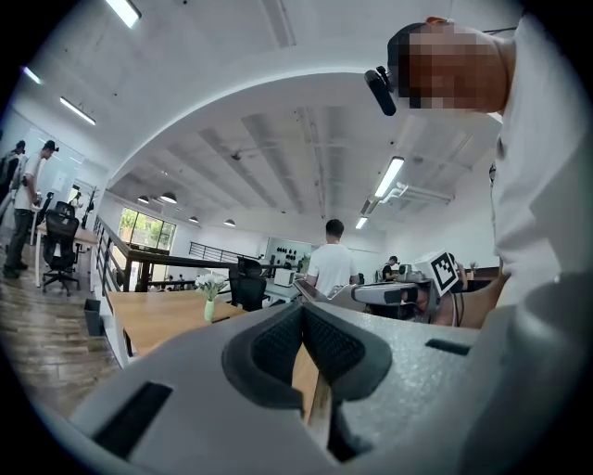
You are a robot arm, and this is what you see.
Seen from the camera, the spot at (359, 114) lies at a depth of 1.63 metres.
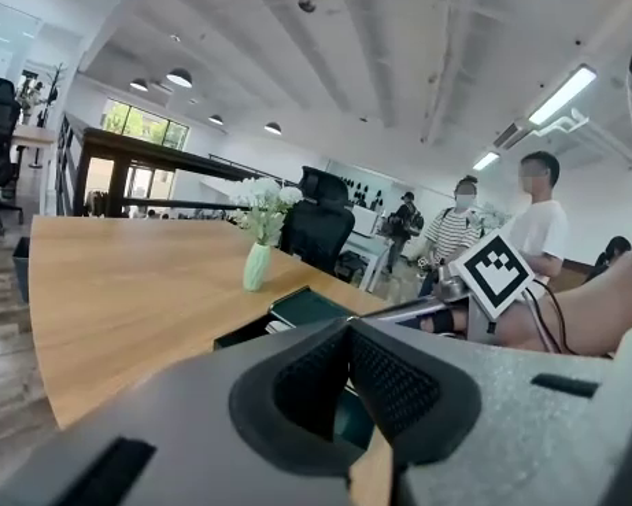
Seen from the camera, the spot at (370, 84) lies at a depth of 3.24 metres.
